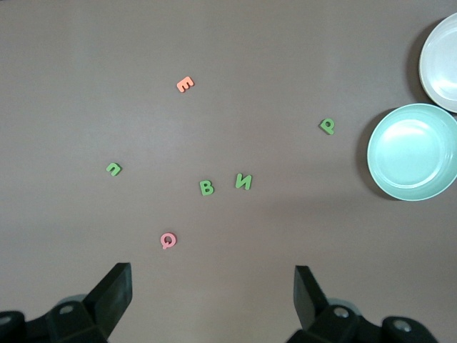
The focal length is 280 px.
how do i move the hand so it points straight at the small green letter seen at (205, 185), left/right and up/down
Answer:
4.5 cm to the left, then 0.1 cm up
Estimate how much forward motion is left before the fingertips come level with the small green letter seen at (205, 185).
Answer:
43.5 cm
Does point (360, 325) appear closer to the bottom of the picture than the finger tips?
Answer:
yes
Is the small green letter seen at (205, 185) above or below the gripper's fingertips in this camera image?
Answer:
above
